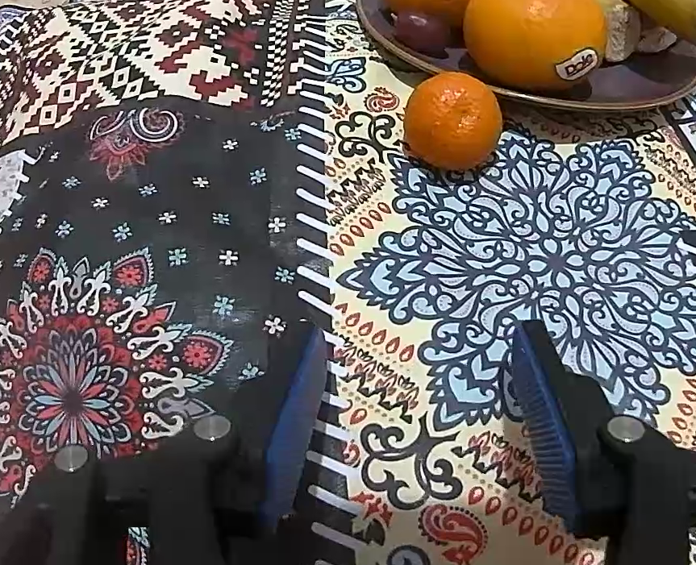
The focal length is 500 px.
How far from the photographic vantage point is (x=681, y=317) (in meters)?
0.14

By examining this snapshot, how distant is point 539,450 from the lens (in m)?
0.09

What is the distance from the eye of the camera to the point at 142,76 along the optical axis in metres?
0.19

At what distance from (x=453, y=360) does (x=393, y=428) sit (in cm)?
2.8

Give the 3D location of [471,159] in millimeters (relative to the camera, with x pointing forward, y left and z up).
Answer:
(172, -44, 44)

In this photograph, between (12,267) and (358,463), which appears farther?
(12,267)

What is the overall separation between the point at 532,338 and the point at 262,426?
0.06 metres

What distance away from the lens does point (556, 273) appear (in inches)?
6.30

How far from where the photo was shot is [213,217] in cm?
16.7

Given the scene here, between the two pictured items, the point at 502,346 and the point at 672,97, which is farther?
the point at 672,97

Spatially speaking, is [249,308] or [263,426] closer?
[263,426]

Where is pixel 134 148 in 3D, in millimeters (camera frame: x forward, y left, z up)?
(178, 86, 49)

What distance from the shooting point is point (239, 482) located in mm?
76

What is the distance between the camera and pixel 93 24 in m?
0.22

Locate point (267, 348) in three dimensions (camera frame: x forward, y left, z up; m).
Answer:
(0.145, 0.024, -0.020)

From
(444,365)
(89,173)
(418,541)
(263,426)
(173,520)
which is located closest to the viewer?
(173,520)

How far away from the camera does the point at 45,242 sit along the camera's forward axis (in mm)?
157

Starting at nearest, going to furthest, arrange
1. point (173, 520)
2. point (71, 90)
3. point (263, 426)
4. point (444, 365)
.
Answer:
point (173, 520) → point (263, 426) → point (444, 365) → point (71, 90)

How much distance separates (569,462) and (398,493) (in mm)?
57

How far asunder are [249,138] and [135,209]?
0.05 metres

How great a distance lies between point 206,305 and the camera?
14.9cm

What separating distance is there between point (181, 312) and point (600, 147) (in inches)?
6.88

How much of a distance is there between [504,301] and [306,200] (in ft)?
0.25
